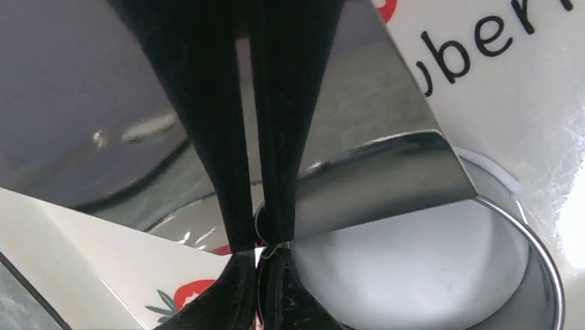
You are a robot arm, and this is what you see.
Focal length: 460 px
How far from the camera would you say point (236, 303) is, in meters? ~0.092 m
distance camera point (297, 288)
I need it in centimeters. ~10.3 cm
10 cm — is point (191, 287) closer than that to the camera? No
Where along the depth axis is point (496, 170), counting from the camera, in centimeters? ~14.1 cm
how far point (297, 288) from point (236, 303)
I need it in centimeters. ~1.7 cm
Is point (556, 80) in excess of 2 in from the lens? Yes
